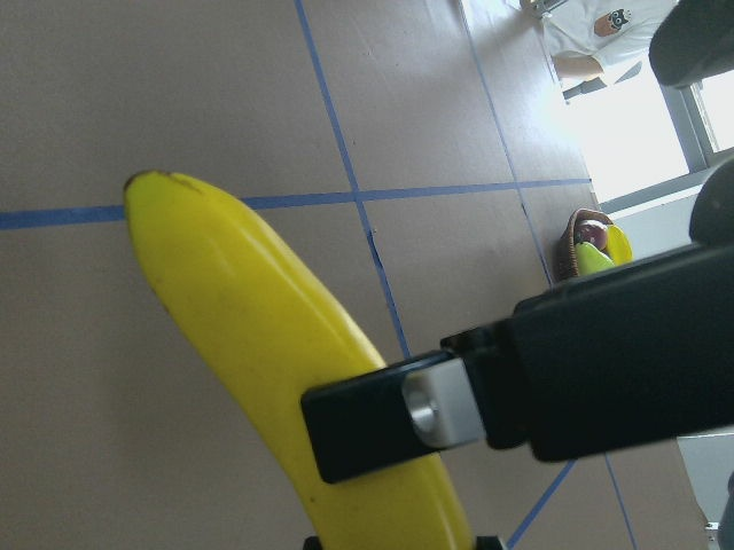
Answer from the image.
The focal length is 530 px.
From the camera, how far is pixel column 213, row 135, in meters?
0.416m
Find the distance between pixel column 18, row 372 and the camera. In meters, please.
0.279m
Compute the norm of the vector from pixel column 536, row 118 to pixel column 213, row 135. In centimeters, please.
73.5cm
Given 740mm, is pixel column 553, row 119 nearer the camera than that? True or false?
false
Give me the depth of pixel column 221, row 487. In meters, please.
0.347m
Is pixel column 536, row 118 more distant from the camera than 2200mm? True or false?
false
